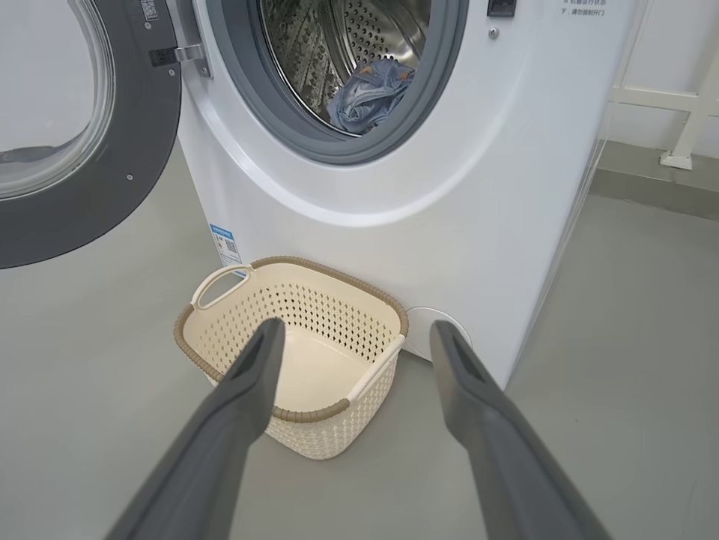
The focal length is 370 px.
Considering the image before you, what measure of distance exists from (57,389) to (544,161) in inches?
28.39

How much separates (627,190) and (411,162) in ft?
2.615

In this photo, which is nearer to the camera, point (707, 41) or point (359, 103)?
point (359, 103)

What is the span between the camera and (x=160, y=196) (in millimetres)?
1035

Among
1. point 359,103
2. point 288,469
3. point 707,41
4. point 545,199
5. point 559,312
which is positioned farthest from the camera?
point 707,41

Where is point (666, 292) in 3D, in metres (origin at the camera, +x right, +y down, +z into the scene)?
(0.557, 0.042, 0.673)

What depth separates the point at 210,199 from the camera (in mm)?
612

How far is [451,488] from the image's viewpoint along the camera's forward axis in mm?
416

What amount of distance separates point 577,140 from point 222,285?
673 millimetres

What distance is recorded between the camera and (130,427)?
0.488 metres

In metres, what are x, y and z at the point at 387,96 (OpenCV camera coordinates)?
(0.038, -0.240, 0.505)

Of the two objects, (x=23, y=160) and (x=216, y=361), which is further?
(x=216, y=361)

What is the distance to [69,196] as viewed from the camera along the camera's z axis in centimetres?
41.3

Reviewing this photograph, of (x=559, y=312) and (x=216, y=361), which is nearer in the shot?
(x=216, y=361)

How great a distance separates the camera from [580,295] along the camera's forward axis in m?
0.668

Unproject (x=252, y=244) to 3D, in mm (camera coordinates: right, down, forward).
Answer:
(-184, -43, 620)

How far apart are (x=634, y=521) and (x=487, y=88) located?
0.463 metres

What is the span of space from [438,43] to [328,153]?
177mm

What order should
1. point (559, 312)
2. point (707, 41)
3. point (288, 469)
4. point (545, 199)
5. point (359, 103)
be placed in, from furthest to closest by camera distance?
point (707, 41)
point (559, 312)
point (359, 103)
point (288, 469)
point (545, 199)

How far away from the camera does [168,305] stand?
0.690 m

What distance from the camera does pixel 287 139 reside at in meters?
0.470

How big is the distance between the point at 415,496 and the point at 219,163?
51.5 centimetres

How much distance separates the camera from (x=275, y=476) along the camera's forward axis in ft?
1.420
